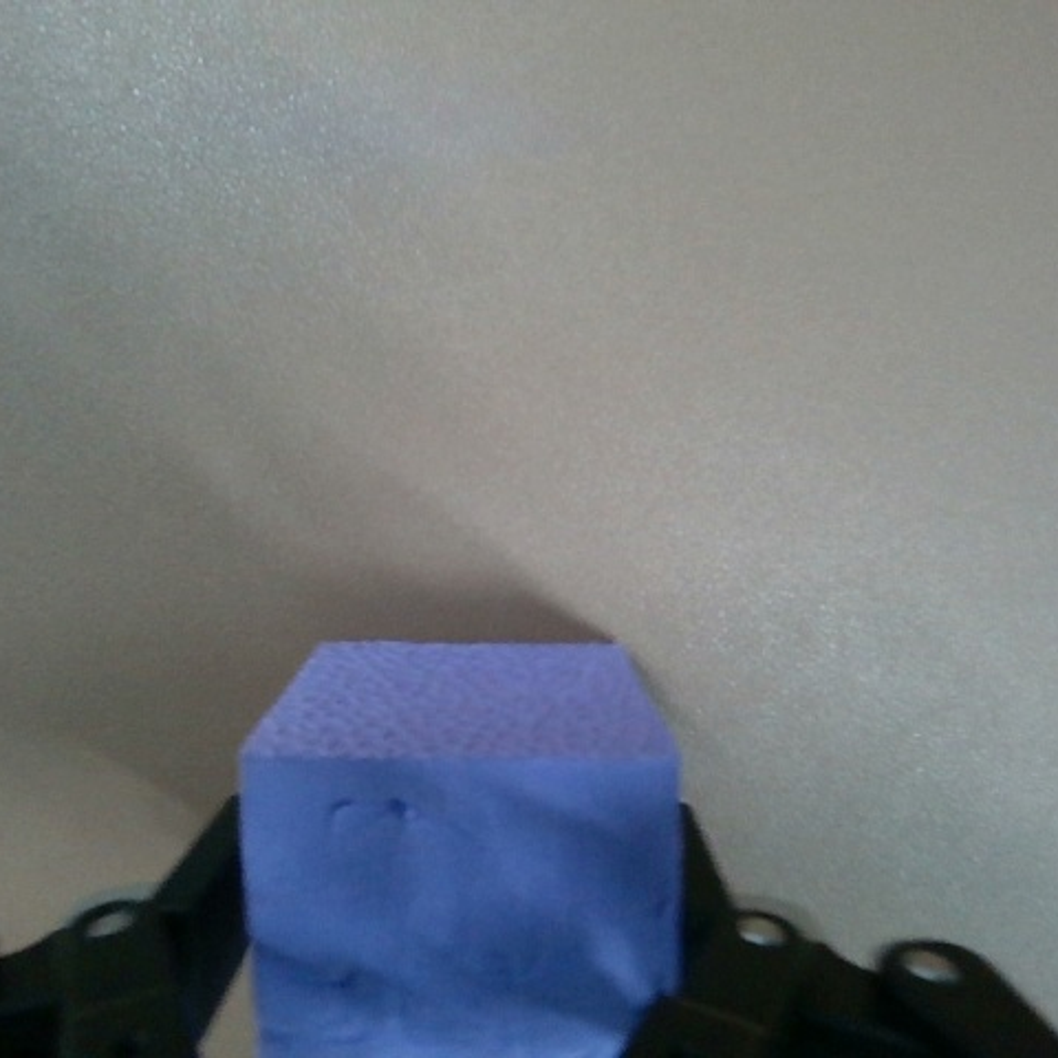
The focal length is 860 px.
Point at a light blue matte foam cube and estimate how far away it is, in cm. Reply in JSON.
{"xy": [466, 838], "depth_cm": 10.7}
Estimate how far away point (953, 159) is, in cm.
15.4
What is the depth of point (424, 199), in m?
0.153
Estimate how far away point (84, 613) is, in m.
0.162
